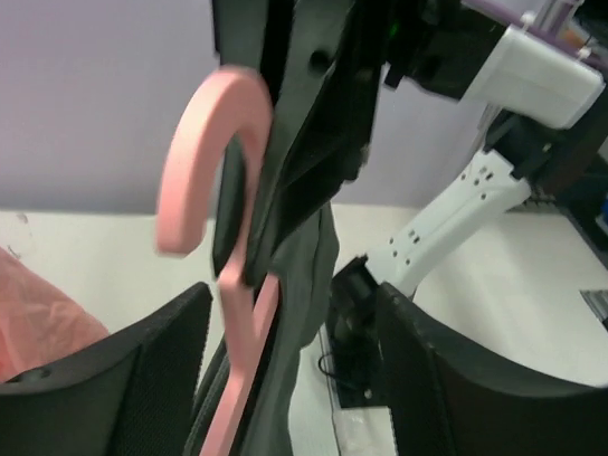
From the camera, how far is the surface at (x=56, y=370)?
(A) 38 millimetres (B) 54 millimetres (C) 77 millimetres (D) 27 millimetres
C
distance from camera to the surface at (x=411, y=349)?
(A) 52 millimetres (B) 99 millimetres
B
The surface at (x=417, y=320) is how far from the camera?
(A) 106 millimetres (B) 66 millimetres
A
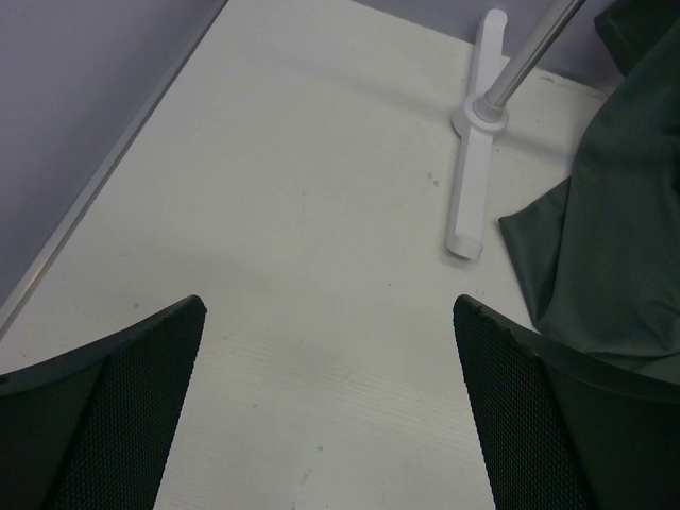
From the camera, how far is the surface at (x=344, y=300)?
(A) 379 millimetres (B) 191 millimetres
A
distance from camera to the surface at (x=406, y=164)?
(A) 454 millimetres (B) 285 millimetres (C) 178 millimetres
A
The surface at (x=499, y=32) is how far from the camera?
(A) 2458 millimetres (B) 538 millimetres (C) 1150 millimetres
B
